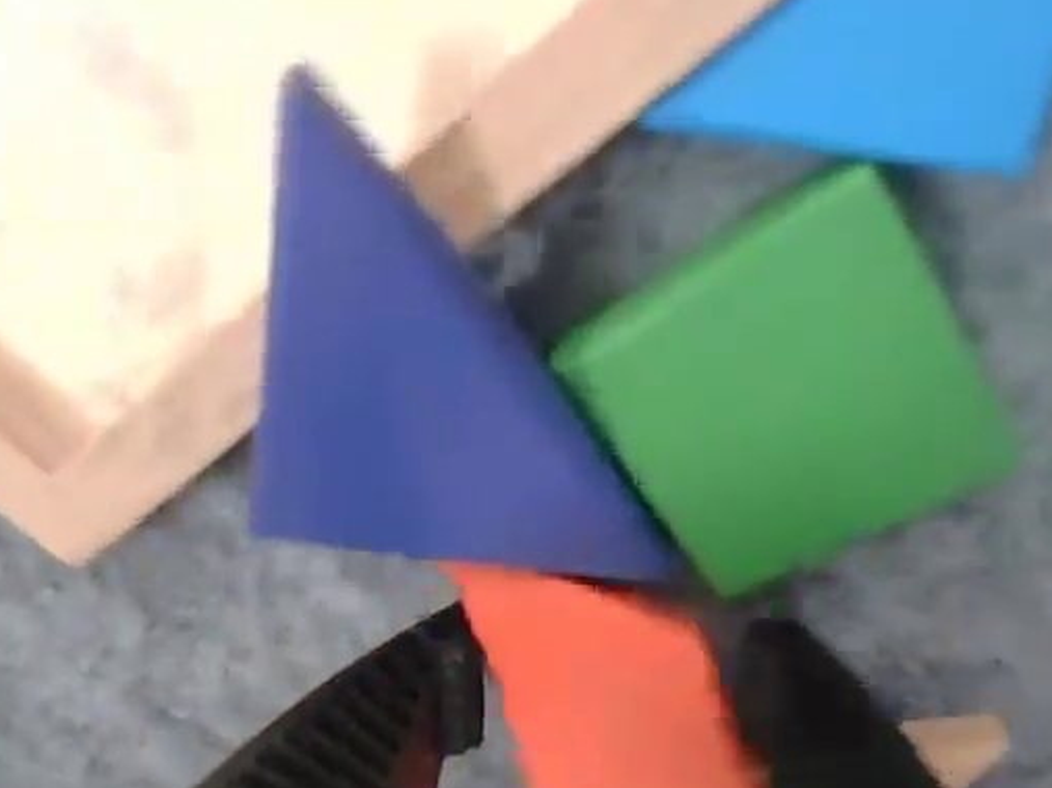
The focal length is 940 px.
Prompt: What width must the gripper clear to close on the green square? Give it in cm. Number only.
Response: 3.4

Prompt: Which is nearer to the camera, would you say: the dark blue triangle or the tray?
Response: dark blue triangle

